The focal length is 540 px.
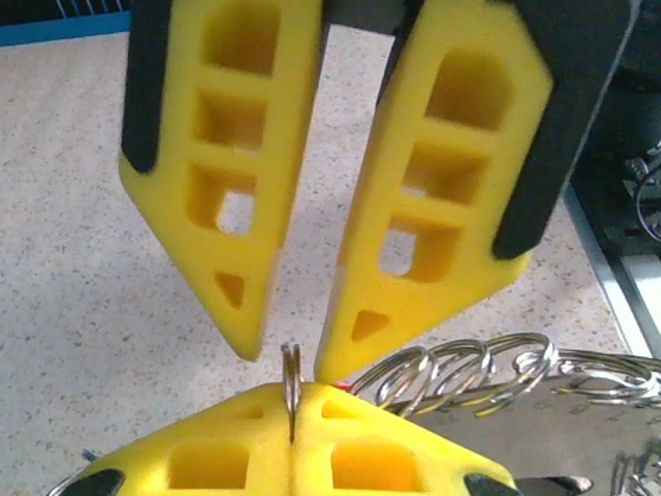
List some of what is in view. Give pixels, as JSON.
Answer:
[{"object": "keyring", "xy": [493, 368]}]

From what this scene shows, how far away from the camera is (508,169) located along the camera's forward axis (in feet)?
0.25

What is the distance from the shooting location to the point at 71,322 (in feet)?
1.13

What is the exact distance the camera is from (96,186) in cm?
42.3

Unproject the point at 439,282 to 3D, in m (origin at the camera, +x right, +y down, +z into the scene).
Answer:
(0.016, 0.005, 0.082)

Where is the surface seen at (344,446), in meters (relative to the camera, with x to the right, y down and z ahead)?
(0.002, 0.026, 0.073)

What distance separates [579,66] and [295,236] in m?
0.31

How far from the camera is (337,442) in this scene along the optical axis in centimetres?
7.3

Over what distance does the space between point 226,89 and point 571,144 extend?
0.05 meters

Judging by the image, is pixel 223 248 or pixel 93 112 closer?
pixel 223 248

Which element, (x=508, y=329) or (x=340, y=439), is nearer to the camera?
(x=340, y=439)

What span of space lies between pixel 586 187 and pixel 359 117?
178mm

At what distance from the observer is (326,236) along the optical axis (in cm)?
37.4

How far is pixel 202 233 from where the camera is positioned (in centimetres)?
8.1

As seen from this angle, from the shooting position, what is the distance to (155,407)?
0.30 metres

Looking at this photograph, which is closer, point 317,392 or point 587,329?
point 317,392

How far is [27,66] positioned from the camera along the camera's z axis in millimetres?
550
